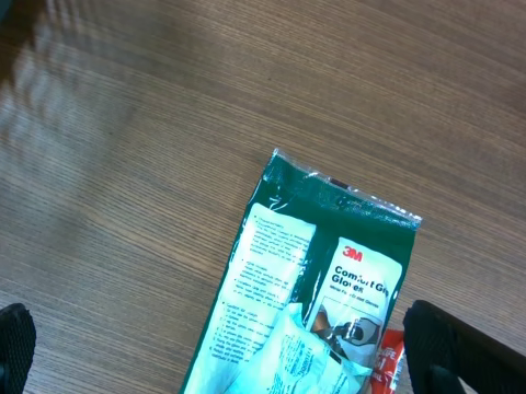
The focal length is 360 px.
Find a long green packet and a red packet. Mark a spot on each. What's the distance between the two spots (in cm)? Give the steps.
Long green packet: pixel (320, 255), depth ≈ 26.8 cm
Red packet: pixel (392, 370), depth ≈ 25.1 cm
Difference across the image ≈ 9.2 cm
Depth difference = 26.8 − 25.1 = 1.7 cm
Total distance = √(difference across the image² + depth difference²) = √(9.2² + 1.7²) = 9.4 cm
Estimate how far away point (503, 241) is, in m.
0.299
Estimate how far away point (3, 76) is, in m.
0.285
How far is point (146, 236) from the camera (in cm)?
27.3
